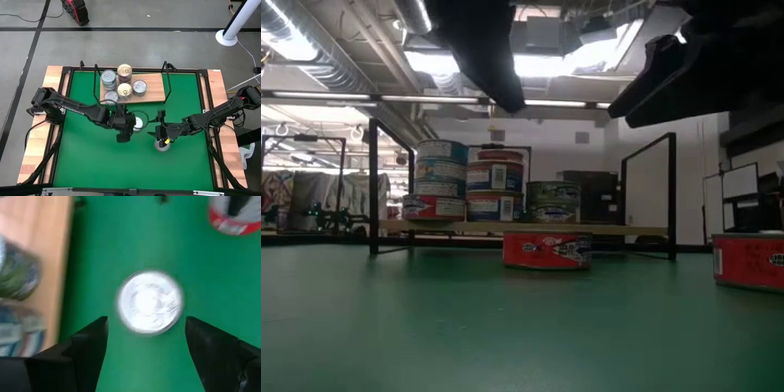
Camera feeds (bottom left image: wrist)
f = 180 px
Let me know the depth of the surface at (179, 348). Around 0.236 metres.
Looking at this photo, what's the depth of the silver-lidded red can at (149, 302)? 0.224 metres.
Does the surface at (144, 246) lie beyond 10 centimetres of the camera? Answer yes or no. yes
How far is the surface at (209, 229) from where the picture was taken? Maybe 0.256 metres.
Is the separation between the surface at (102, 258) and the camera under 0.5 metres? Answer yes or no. yes
